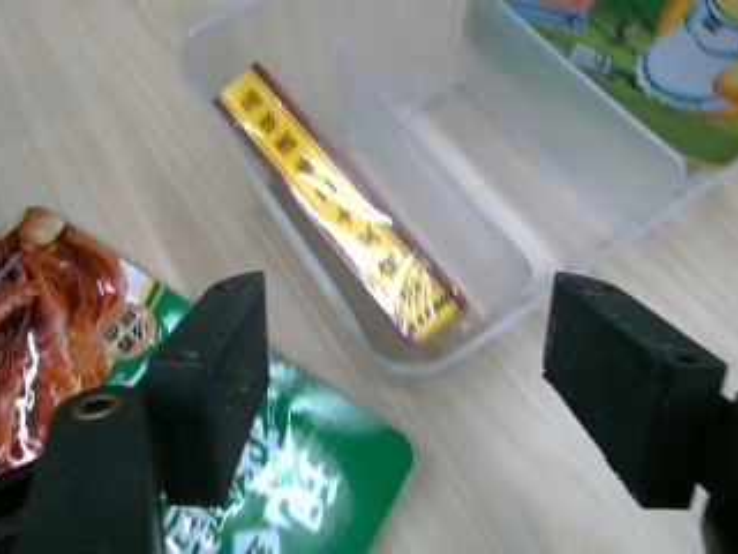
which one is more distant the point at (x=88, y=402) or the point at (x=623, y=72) The point at (x=623, y=72)
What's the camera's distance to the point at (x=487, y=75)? 25.4cm
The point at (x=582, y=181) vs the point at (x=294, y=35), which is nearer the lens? The point at (x=294, y=35)
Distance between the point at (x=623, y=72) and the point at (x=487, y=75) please 6.4cm
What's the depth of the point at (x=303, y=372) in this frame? 20.7cm
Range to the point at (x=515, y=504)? 19.5cm
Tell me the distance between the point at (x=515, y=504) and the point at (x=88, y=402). 17.6cm
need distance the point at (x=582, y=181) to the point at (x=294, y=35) 14.5cm
